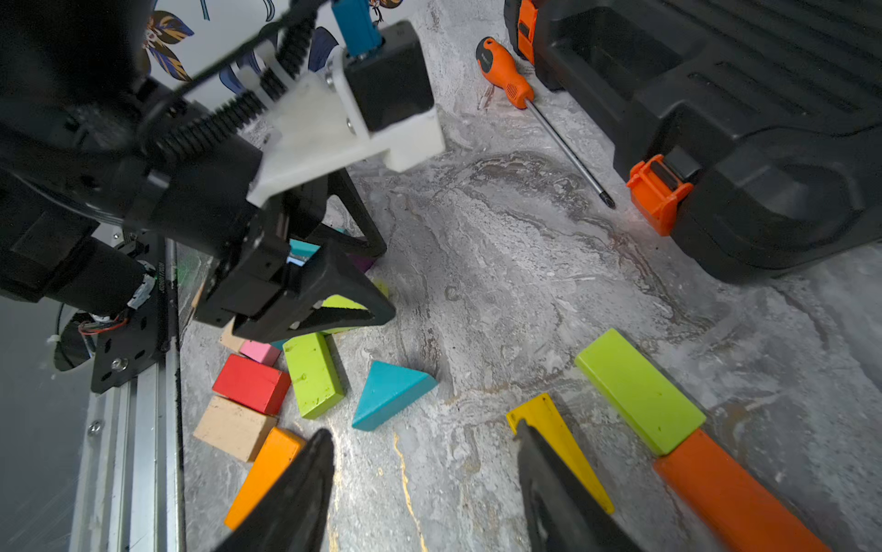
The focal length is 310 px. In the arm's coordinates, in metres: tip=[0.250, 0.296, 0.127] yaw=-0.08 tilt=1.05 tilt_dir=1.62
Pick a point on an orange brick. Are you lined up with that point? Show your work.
Orange brick: pixel (734, 497)
Where the gripper would land, going straight down: (471, 466)
Offset right in the picture ~ 0.126 m
Offset up in the picture ~ -0.013 m
Picture right, in the arm's axes = (cos(yaw), sin(yaw)) = (cos(-0.08), sin(-0.08)) = (0.997, -0.080)
Picture up, in the arm's axes = (-sin(yaw), cos(yaw)) = (0.080, 0.997)
Move = offset right * picture right + offset up * picture up = 0.126 * (0.997, -0.080) + (-0.013) * (0.080, 0.997) = (0.125, -0.023) m
Target = tip + move = (0.250, 0.296) + (0.125, -0.023) = (0.375, 0.273) m
Distance to move = sqrt(0.125**2 + (-0.023)**2) = 0.127 m
Lined up (within 0.02 m)? 0.127 >= 0.02, so no
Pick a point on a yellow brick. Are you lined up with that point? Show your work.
Yellow brick: pixel (558, 430)
Where the gripper would land, going straight down: (471, 466)
Offset right in the picture ~ 0.054 m
Offset up in the picture ~ 0.015 m
Picture right, in the arm's axes = (cos(yaw), sin(yaw)) = (cos(-0.08), sin(-0.08)) = (0.997, -0.080)
Picture up, in the arm's axes = (-sin(yaw), cos(yaw)) = (0.080, 0.997)
Move = offset right * picture right + offset up * picture up = 0.054 * (0.997, -0.080) + 0.015 * (0.080, 0.997) = (0.055, 0.011) m
Target = tip + move = (0.250, 0.296) + (0.055, 0.011) = (0.305, 0.307) m
Distance to move = sqrt(0.055**2 + 0.011**2) = 0.056 m
Lined up (within 0.02 m)? 0.056 >= 0.02, so no
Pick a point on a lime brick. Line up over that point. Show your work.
Lime brick: pixel (640, 391)
Where the gripper would land, going straight down: (471, 466)
Offset right in the picture ~ 0.102 m
Offset up in the picture ~ 0.033 m
Picture right, in the arm's axes = (cos(yaw), sin(yaw)) = (cos(-0.08), sin(-0.08)) = (0.997, -0.080)
Picture up, in the arm's axes = (-sin(yaw), cos(yaw)) = (0.080, 0.997)
Move = offset right * picture right + offset up * picture up = 0.102 * (0.997, -0.080) + 0.033 * (0.080, 0.997) = (0.104, 0.025) m
Target = tip + move = (0.250, 0.296) + (0.104, 0.025) = (0.354, 0.321) m
Distance to move = sqrt(0.104**2 + 0.025**2) = 0.107 m
Lined up to begin with (within 0.02 m)? 0.107 >= 0.02, so no
